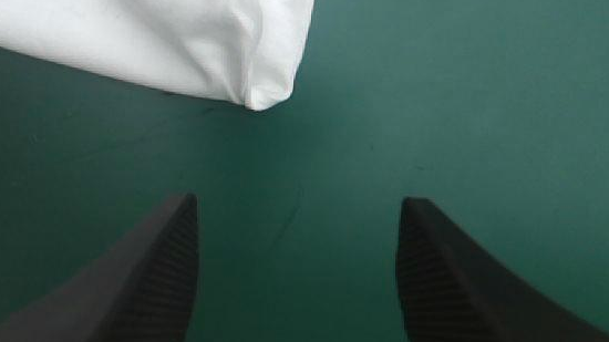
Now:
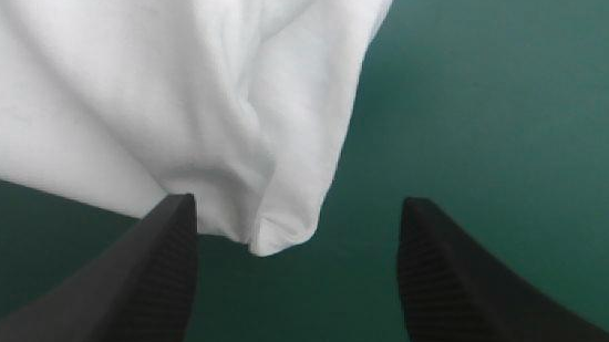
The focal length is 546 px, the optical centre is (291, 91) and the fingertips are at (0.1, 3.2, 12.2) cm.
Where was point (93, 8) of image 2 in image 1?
out of view
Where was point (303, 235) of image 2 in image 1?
[284, 94]
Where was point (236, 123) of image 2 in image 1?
out of view
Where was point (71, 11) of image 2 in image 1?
out of view
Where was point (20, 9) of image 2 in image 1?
out of view
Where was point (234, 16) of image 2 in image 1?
out of view
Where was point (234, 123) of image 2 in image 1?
out of view
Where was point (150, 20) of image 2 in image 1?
out of view
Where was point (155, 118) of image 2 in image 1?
out of view
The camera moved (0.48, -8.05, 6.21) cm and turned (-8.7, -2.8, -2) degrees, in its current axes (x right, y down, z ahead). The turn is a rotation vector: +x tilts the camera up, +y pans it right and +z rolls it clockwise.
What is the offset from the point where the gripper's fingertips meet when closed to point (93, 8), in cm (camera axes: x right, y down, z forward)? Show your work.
Match in image 1: out of view, so can't triangulate
Depth by eye ~ 15.7 cm
Right of the camera = (x - centre x) * depth / focal length = (93 - 291) * 15.7 / 546 = -5.7 cm
Down from the camera = (y - centre y) * depth / focal length = (8 - 91) * 15.7 / 546 = -2.4 cm
Offset = (right, down, depth) - fingertips = (-5.7, -2.4, 15.7) - (0.1, 3.2, 12.2) = (-5.8, -5.6, 3.5) cm
Between the fingers? no
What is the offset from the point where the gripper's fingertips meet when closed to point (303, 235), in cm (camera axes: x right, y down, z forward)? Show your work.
Match in image 1: (284, 94)
Lens distortion: small
Without the rotation = (284, 94) rotated by (8.7, 2.8, 2) degrees = (312, 11)
Shift in y = 11 - 235 = -224 px
Pixels from centre = 11 - 91 = -80 px
Depth = (focal length * move down - pixels from centre * move ahead) / shift = (546 * (-8.05) - (-80) * 6.21) / (-224) = (-4395.3 - (-496.8)) / (-224) = -3898.5 / (-224) = 17.4 cm
Right of the camera = (x - centre x) * depth / focal length = (303 - 291) * 17.4 / 546 = 0.4 cm
Down from the camera = (y - centre y) * depth / focal length = (235 - 91) * 17.4 / 546 = 4.6 cm
Offset = (right, down, depth) - fingertips = (0.4, 4.6, 17.4) - (0.1, 3.2, 12.2) = (0.3, 1.4, 5.2) cm
Between the fingers? no
